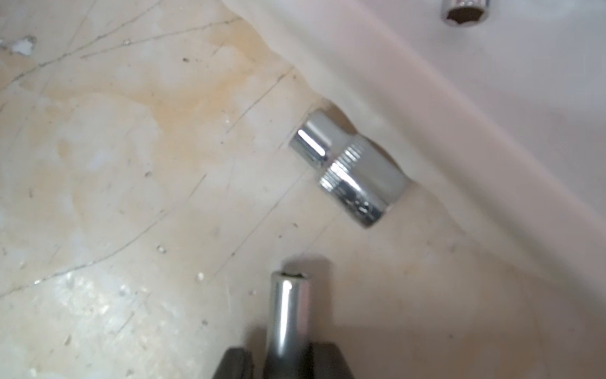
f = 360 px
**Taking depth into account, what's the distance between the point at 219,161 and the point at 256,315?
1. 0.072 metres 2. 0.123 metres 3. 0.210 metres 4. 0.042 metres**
4

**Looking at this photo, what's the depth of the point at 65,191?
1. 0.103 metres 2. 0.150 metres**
1

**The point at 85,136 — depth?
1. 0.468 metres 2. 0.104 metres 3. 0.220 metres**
2

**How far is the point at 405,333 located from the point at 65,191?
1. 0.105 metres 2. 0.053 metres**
1

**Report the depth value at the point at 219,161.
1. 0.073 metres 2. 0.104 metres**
2

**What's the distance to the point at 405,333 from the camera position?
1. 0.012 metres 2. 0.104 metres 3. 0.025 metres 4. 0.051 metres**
2

